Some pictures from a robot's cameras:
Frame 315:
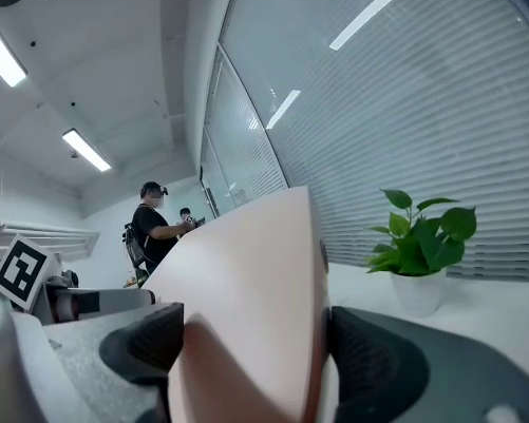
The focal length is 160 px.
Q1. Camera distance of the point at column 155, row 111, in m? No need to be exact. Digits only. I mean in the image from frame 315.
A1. 2.4

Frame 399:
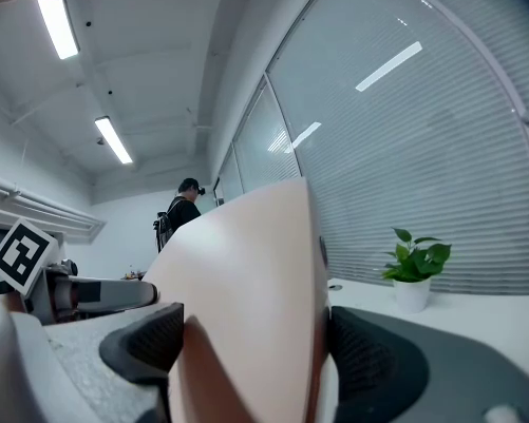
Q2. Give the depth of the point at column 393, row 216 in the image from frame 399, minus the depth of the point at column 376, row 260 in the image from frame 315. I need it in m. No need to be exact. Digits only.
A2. 0.3

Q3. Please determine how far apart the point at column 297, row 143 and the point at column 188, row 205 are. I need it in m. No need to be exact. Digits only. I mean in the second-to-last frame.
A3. 3.6

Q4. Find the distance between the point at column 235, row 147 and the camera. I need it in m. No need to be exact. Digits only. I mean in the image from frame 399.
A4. 2.2

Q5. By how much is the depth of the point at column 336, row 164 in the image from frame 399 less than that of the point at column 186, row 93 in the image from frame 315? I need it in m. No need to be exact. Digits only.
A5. 1.4

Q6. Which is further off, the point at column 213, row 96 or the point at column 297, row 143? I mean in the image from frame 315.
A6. point at column 213, row 96

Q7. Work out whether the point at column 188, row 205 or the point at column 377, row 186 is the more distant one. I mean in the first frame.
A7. point at column 188, row 205

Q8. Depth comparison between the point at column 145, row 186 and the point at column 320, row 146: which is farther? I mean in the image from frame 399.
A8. point at column 145, row 186

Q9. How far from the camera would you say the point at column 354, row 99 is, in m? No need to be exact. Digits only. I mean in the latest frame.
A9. 0.6

